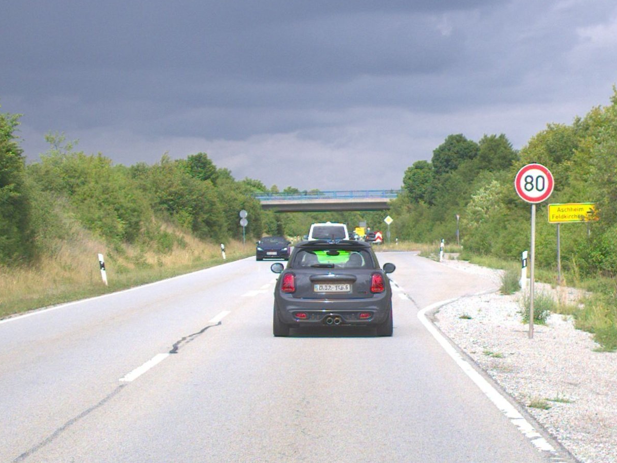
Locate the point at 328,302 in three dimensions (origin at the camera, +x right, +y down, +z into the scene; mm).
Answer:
(280, 968, 24258)

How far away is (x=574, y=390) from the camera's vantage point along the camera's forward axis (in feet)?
59.5

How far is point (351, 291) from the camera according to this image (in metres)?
24.4

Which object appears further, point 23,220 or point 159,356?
point 23,220

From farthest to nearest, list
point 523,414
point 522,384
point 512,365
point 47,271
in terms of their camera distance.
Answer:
1. point 47,271
2. point 512,365
3. point 522,384
4. point 523,414

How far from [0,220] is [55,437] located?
3837 cm

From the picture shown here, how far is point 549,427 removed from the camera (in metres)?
13.6

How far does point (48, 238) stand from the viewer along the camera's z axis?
60.9 metres

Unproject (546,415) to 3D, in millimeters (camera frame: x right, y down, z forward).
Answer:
(2014, 1552, 14857)

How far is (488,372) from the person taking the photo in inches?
747

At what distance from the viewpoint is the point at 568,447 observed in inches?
490

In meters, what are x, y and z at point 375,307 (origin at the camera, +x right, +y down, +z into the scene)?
(0.91, 1.04, 24.19)

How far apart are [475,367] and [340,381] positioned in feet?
7.72

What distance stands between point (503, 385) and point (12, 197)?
122 feet

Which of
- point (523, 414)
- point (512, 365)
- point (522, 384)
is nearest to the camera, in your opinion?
point (523, 414)

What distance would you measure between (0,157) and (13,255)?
3.16 metres

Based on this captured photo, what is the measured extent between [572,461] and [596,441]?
68.3 inches

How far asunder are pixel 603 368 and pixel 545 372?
1462 mm

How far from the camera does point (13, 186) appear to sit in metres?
53.2

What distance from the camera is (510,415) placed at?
14462 mm

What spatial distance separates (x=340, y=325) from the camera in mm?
24275

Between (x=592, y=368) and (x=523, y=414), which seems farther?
(x=592, y=368)
